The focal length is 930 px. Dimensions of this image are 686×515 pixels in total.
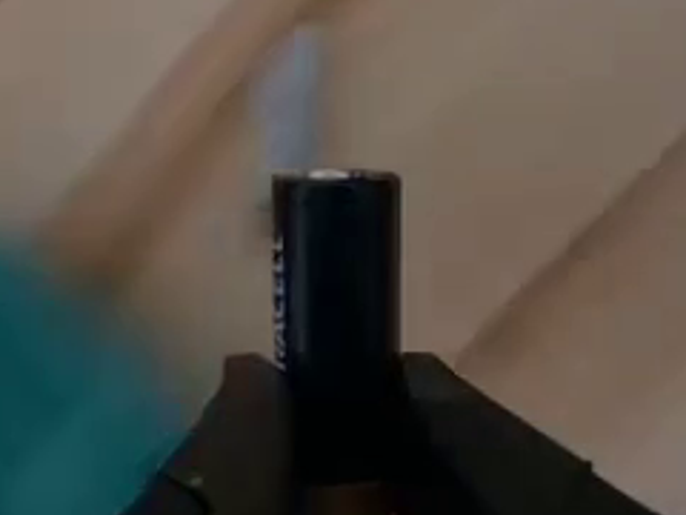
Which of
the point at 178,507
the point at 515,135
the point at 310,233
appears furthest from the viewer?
the point at 515,135

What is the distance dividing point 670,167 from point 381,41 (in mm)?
67

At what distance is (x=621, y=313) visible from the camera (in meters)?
0.209

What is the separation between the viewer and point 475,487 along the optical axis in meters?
0.075

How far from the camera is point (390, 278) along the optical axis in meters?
0.097

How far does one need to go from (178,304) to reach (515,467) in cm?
15.2

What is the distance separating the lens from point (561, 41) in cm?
20.3

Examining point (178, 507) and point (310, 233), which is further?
point (310, 233)

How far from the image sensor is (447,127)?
20.8 cm

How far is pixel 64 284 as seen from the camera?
22.2 centimetres

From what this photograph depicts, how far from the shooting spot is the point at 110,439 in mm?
224

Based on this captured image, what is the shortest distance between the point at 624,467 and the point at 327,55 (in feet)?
0.372

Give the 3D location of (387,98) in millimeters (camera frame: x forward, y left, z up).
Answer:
(208, -9, 36)

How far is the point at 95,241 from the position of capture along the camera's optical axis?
0.721 feet

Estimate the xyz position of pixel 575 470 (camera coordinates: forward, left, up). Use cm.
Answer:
(7.8, -1.9, -1.7)

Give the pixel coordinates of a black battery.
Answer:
(332, 284)

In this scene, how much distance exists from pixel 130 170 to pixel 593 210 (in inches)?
4.16
